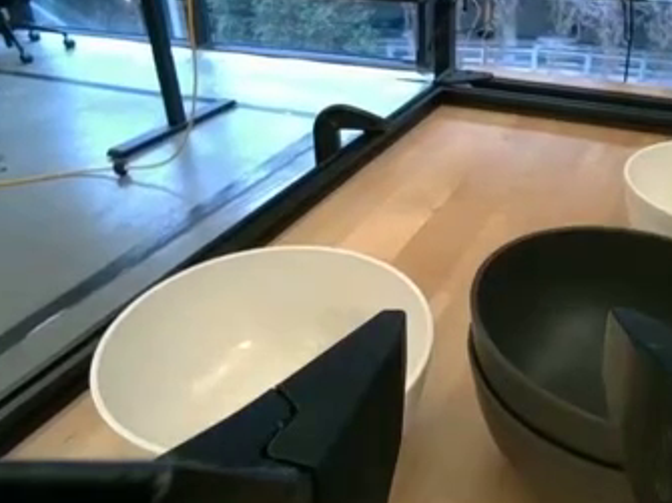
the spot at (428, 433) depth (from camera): 34cm.
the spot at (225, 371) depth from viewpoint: 36cm.
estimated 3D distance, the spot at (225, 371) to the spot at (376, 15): 341cm.
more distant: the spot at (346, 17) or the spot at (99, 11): The spot at (99, 11).
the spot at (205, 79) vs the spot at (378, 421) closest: The spot at (378, 421).
